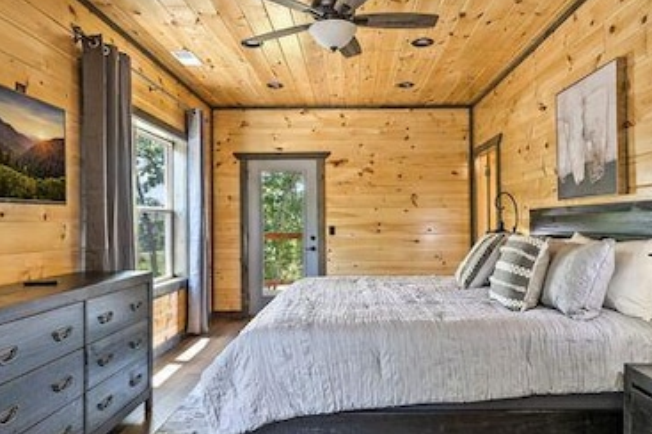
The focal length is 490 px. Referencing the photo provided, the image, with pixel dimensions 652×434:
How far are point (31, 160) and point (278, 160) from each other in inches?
150

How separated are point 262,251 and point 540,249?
4.13 meters

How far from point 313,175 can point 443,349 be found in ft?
14.2

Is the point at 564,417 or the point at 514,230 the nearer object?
the point at 564,417

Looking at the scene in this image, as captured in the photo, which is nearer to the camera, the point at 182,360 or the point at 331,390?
the point at 331,390

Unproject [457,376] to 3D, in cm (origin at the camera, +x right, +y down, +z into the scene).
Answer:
(58, 71, 214)

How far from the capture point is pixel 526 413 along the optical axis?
7.07ft

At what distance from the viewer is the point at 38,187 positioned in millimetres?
2644

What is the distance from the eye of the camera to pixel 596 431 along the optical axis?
7.08ft

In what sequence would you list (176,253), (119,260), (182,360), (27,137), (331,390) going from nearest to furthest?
(331,390), (27,137), (119,260), (182,360), (176,253)

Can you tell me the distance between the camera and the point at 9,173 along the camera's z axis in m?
2.42

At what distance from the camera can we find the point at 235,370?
214cm

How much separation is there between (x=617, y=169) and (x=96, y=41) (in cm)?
337

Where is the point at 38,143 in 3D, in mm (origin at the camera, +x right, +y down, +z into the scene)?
(-1552, -389, 2657)

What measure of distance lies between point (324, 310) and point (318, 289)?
0.84 metres

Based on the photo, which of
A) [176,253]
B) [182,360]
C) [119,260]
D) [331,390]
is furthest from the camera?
[176,253]

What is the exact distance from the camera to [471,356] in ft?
7.04

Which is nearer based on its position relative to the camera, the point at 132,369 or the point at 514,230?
the point at 132,369

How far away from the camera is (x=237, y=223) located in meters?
6.26

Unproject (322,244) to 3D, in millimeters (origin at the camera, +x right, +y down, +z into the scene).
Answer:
(-47, 368, 6216)

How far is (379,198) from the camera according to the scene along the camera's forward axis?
20.4 ft

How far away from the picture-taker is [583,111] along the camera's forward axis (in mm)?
3344

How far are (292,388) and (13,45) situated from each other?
233cm
